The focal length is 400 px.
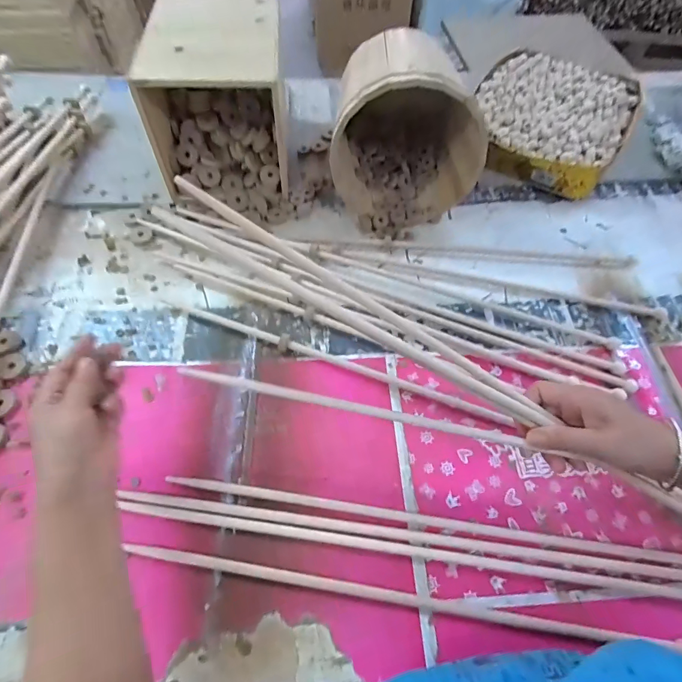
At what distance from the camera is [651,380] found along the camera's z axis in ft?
1.782

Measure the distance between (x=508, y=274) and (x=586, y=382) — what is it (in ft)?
0.664

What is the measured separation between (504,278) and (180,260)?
51.4 centimetres

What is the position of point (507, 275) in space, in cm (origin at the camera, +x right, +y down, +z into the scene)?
(26.8, -10.4, 64.5)

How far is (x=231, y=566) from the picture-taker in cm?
42.5

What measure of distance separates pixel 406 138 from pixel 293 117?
0.260 meters

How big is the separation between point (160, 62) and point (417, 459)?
0.629 m

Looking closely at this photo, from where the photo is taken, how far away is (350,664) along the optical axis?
38.5cm

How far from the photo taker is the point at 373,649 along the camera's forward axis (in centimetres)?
39.2

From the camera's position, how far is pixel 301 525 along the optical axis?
451mm

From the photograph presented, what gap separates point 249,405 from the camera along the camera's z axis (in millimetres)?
517

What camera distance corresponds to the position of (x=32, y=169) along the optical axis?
2.187 ft

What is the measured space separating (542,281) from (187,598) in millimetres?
633

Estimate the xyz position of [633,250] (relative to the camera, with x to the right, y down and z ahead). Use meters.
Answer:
(0.487, -0.151, 0.670)

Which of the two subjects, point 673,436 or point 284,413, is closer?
point 673,436

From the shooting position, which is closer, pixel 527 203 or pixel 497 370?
pixel 497 370

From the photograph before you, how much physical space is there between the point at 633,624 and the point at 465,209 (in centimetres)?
61.5

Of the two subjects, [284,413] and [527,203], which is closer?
[284,413]

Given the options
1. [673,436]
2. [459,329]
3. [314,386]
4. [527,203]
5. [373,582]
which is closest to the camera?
[673,436]

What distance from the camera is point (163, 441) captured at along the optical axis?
49.3 cm

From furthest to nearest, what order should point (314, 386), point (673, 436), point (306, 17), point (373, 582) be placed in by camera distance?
point (306, 17) > point (314, 386) > point (373, 582) > point (673, 436)

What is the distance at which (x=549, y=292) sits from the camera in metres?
0.621

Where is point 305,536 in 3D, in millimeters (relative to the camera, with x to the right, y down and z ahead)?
(-39, 217, 446)
